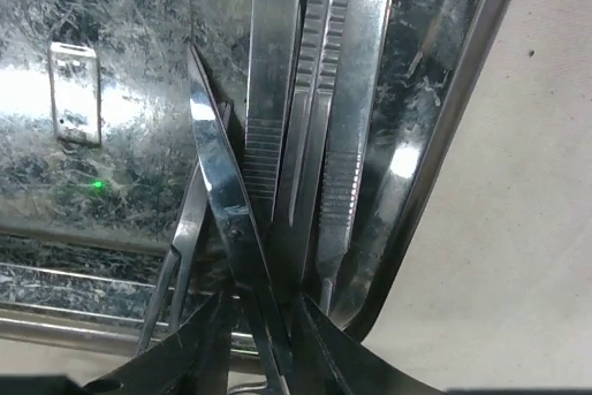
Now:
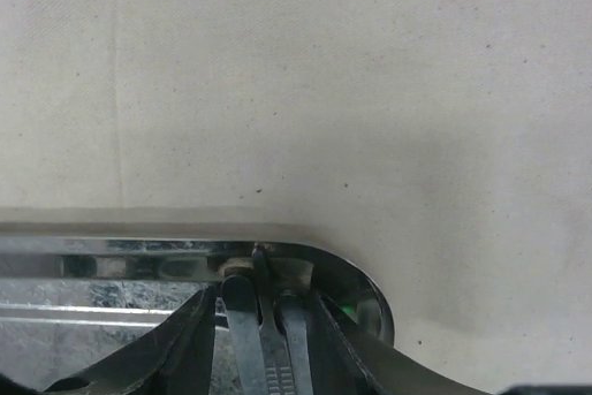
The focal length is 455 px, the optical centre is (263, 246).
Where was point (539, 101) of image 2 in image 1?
out of view
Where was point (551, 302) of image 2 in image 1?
out of view
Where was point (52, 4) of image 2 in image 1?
out of view
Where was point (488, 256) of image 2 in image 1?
out of view
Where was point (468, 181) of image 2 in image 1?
out of view
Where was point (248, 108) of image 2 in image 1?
out of view
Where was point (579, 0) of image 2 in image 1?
out of view
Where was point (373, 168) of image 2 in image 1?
out of view
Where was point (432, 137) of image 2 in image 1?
out of view
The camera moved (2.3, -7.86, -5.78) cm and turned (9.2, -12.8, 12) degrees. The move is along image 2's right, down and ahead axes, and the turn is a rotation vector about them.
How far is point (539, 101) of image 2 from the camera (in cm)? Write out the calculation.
In image 1: out of view, so can't triangulate
Depth ≈ 12.1 cm
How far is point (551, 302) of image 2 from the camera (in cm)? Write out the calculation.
In image 1: out of view, so can't triangulate
Depth ≈ 14.5 cm
